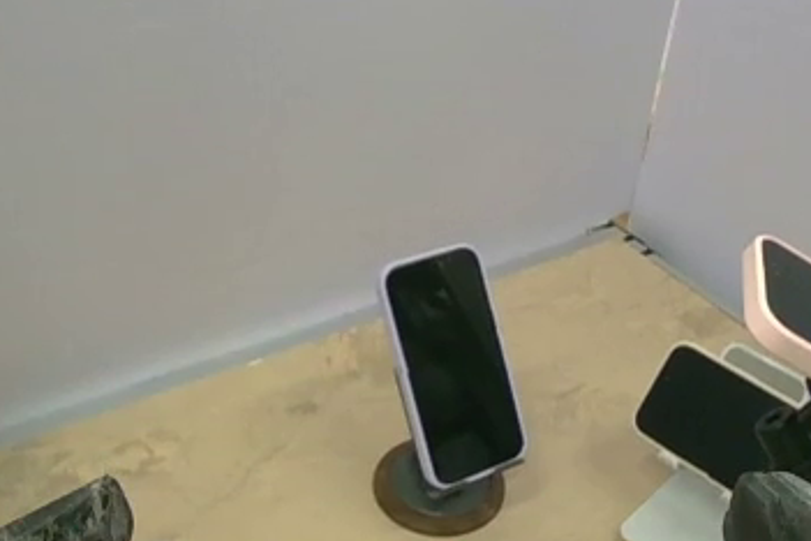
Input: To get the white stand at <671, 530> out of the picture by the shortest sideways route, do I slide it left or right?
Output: right
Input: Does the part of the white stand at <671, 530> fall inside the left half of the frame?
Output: no
